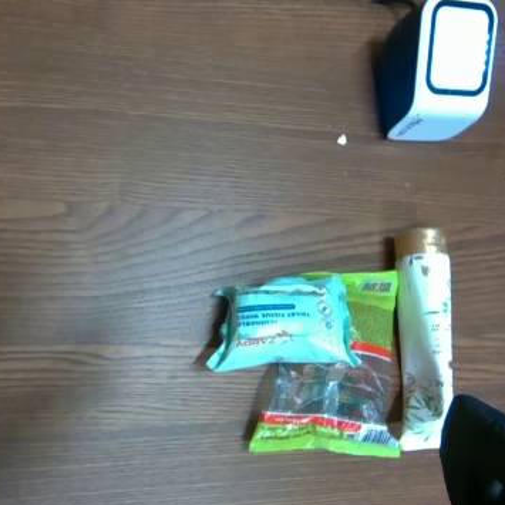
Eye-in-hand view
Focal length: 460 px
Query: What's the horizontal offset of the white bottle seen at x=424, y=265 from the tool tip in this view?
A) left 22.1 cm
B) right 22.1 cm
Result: B
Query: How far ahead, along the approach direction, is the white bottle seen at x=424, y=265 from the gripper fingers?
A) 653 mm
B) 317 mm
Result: B
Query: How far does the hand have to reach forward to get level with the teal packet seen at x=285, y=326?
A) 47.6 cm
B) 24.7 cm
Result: B
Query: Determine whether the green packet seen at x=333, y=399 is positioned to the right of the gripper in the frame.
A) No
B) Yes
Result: B
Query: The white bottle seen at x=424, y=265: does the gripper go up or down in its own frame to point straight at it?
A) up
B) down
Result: B
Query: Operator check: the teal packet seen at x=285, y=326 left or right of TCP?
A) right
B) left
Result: A
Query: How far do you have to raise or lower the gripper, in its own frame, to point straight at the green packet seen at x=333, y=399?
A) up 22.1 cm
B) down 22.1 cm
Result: B
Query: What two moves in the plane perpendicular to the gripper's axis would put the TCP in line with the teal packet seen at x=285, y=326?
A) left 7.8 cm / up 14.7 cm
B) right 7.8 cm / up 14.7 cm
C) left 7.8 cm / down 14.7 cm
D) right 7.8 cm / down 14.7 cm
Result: D
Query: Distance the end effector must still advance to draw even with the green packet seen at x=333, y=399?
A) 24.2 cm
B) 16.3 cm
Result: A
